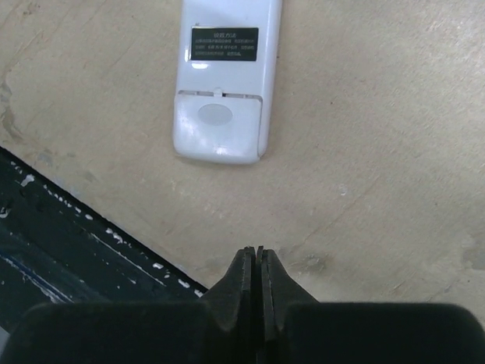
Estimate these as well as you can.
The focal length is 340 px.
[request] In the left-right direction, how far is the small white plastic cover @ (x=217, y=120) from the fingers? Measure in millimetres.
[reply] About 21 millimetres left, I think.
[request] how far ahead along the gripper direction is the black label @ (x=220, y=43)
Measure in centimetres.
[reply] 9.7 centimetres.
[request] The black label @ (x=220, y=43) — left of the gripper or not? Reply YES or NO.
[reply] YES.
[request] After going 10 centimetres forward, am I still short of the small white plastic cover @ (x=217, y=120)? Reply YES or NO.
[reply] NO.
